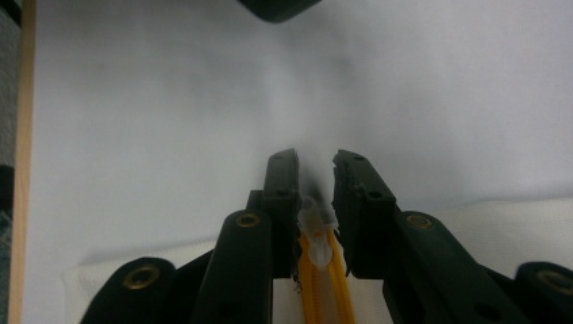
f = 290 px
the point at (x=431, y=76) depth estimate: 13.4 cm
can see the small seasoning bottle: Nope
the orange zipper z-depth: 9.9 cm
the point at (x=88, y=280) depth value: 11.4 cm
